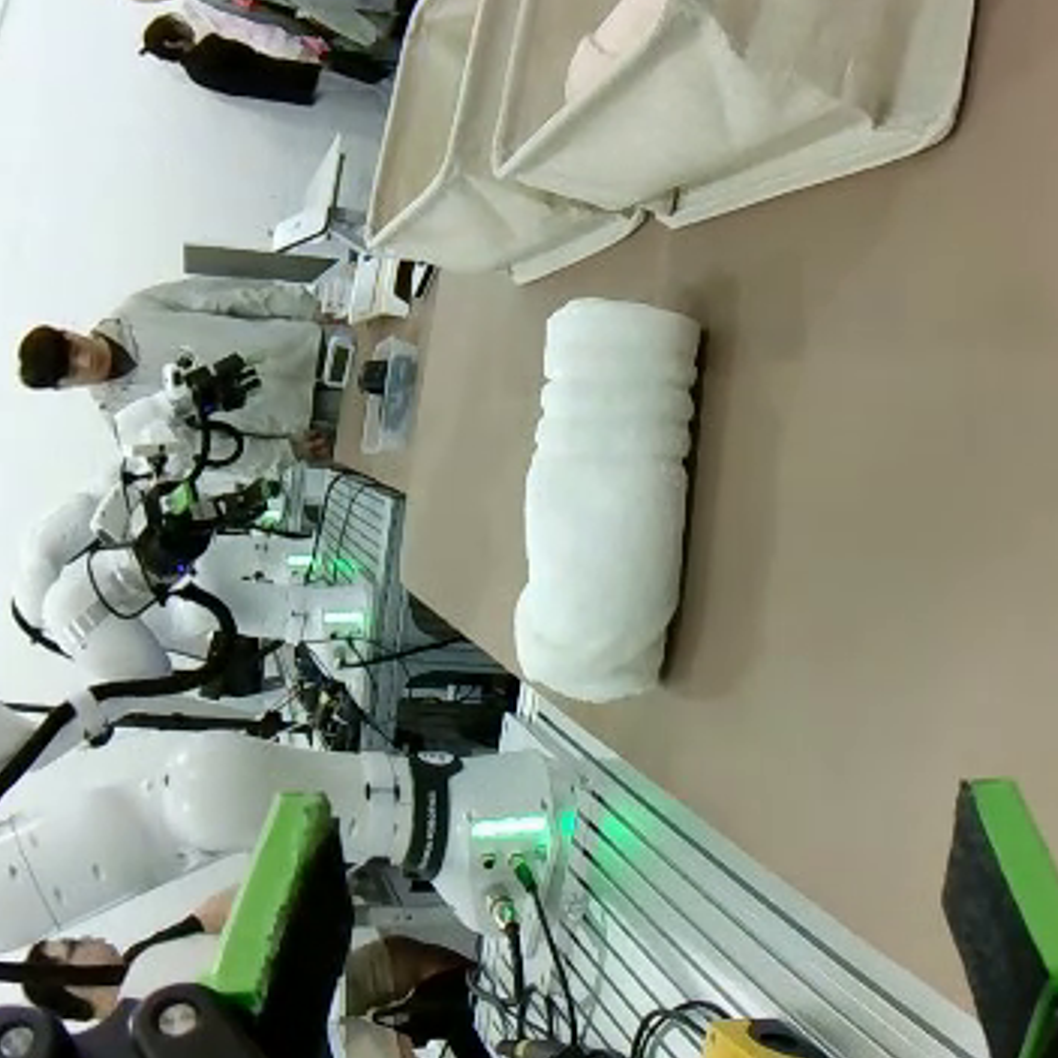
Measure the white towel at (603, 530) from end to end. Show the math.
Physical span ≈ 21.2 cm
Edges: (590, 702), (622, 301)
Span in pixels = sqrt((622 - 590)^2 + (702 - 301)^2) = 402 px
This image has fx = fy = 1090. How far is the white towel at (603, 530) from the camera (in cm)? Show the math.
Distance from the camera = focal length * physical span / span in pixels = 1090 * 21.2 / 402 = 57.5 cm
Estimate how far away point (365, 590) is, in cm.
220.5
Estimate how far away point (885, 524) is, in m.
0.434
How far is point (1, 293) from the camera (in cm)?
441.4
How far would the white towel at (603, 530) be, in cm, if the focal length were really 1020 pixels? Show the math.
Distance from the camera = focal length * physical span / span in pixels = 1020 * 21.2 / 402 = 53.8 cm
